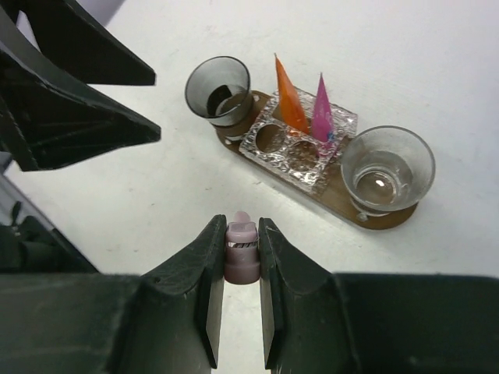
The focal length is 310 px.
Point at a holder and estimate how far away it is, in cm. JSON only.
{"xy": [295, 157], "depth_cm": 34.6}
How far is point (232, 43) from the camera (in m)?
0.535
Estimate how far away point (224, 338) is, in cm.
42.5
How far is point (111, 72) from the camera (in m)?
0.237
